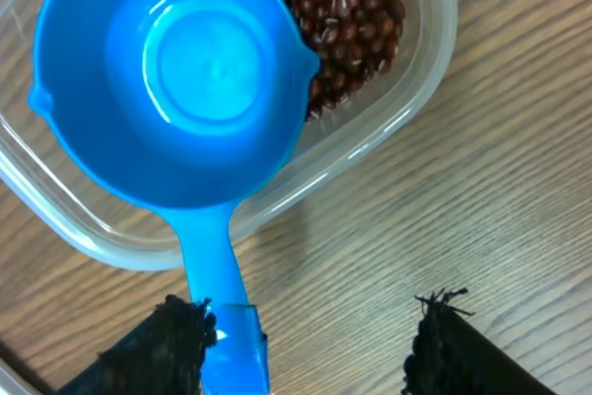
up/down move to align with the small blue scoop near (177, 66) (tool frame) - up: 3.3 centimetres
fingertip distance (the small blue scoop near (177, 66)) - 12.0 centimetres
